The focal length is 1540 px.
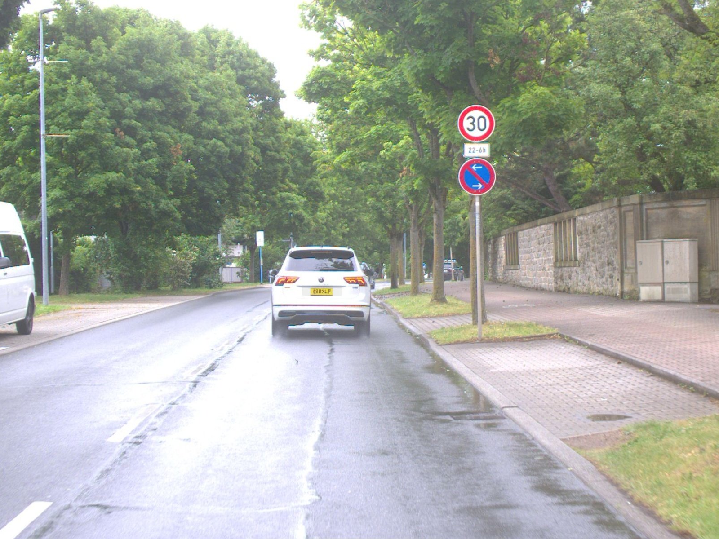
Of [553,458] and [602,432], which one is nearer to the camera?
[553,458]

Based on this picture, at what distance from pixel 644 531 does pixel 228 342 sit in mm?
17366

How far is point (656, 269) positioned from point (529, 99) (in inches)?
360

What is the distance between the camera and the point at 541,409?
14569 mm

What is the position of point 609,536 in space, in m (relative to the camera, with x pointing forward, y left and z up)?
(8.25, -1.33, -1.42)

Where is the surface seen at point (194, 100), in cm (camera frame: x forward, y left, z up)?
(5397, 579, 589)

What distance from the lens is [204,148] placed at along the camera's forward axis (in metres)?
64.0

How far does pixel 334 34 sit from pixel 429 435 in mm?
25564

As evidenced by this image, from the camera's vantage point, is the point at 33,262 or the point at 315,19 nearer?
the point at 33,262

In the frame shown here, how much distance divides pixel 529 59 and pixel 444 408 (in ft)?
44.6

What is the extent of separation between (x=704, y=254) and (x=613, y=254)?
5598mm

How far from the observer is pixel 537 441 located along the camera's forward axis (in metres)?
12.3

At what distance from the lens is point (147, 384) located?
17559 millimetres

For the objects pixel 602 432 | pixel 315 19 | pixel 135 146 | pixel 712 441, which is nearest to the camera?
pixel 712 441

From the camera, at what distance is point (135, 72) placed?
52670 millimetres

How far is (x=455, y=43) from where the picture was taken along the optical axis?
87.4ft

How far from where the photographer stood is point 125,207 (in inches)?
2100

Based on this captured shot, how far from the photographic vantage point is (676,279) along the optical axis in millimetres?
35235

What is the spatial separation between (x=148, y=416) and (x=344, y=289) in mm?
13420

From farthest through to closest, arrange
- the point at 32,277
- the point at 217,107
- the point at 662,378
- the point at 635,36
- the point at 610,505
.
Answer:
the point at 217,107 → the point at 635,36 → the point at 32,277 → the point at 662,378 → the point at 610,505

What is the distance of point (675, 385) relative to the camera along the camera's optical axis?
52.7 feet

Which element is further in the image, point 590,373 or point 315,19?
point 315,19

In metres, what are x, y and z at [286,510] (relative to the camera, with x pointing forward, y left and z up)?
(8.95, 0.43, -1.40)
